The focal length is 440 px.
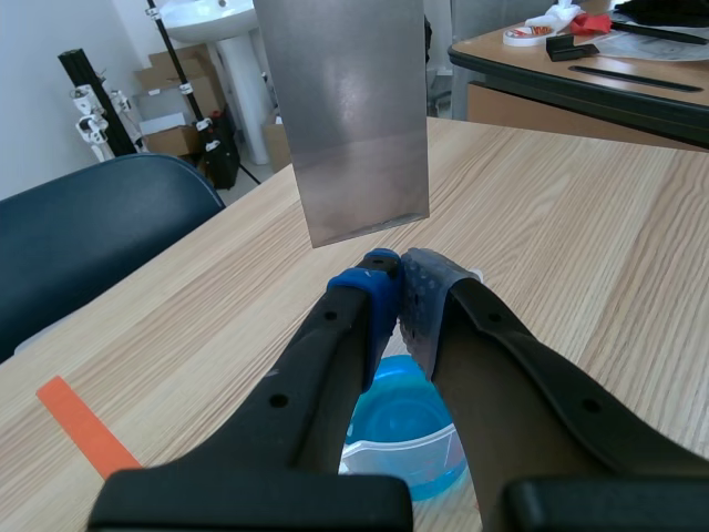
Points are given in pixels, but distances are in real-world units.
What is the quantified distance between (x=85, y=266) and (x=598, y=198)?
1.766ft

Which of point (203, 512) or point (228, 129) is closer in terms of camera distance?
point (203, 512)

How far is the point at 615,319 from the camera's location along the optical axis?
0.988 feet

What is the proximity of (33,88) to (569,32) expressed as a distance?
187.9 centimetres

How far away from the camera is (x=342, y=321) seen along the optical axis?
0.302 ft

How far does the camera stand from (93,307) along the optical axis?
406mm

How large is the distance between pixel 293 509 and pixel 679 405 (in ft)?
0.94

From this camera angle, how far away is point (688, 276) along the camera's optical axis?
31.9 centimetres

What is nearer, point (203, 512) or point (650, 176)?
point (203, 512)

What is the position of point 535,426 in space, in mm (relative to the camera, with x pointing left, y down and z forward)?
(-30, 26, 73)

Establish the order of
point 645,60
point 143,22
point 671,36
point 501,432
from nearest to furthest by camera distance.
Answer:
point 501,432 < point 645,60 < point 671,36 < point 143,22

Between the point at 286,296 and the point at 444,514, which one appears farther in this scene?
the point at 286,296

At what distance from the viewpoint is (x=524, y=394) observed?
2.98 inches

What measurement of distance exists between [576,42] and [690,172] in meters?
0.40

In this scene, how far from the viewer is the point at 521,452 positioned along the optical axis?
0.253ft

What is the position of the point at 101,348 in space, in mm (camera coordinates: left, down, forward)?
(216, 63, 363)

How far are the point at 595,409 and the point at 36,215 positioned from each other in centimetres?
55.1

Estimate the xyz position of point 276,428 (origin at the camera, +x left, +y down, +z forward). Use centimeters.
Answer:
(1.2, 2.3, 6.5)

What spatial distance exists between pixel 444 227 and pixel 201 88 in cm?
211.9

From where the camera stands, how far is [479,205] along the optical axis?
42.9cm

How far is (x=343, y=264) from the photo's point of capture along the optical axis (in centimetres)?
39.6

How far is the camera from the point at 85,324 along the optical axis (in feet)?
1.28

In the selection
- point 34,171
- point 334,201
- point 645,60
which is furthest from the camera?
point 34,171
